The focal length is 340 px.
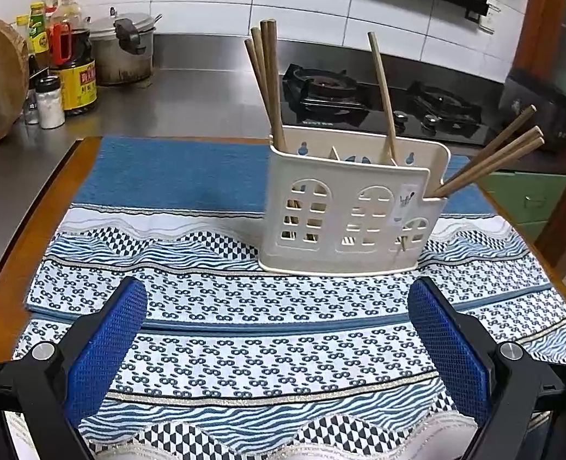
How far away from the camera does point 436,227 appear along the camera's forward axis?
0.453 m

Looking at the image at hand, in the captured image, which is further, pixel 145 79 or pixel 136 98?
pixel 145 79

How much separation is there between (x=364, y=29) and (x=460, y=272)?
941 millimetres

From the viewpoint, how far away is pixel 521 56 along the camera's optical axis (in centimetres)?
105.4

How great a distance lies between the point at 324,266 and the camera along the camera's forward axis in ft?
1.180

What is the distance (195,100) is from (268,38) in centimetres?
59.6

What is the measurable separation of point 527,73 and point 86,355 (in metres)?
1.311

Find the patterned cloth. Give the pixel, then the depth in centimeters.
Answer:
(274,357), 28.7 centimeters

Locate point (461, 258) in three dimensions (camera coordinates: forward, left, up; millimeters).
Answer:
(406, -238, -44)

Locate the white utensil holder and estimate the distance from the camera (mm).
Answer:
(347, 210), 308 mm

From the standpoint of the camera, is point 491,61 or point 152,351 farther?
point 491,61

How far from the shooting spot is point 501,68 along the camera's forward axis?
3.681 feet

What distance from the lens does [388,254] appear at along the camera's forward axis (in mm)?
356

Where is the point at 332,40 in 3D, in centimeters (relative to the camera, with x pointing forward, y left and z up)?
(99.3, -16.9, 63.0)

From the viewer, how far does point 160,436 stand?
8.48 inches

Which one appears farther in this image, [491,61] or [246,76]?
[491,61]

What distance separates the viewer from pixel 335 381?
27.5 centimetres

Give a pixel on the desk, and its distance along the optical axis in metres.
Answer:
(1, 270), 0.293 metres

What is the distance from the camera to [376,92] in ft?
3.313

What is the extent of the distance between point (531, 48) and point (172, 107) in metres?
1.447
